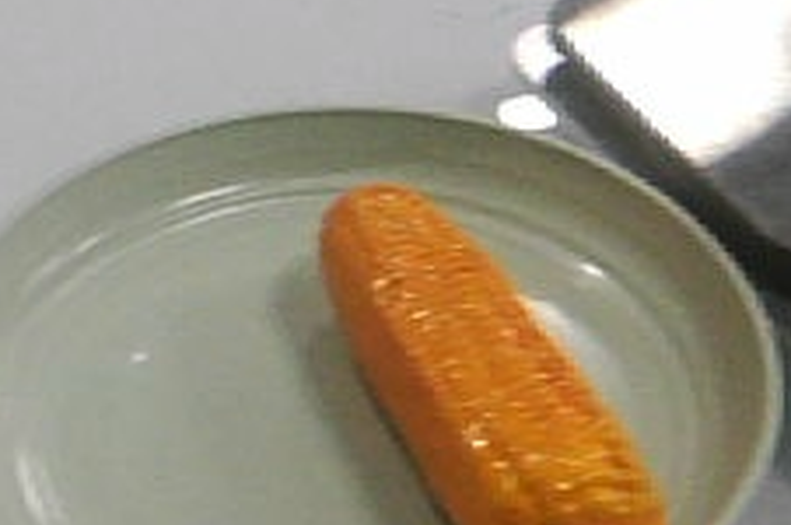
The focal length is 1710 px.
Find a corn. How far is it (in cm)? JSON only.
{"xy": [540, 474], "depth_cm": 34.9}
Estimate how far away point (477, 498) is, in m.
0.353
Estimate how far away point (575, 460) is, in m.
0.353
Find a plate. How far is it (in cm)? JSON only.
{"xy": [166, 435], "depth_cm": 40.6}
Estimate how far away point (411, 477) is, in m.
0.399
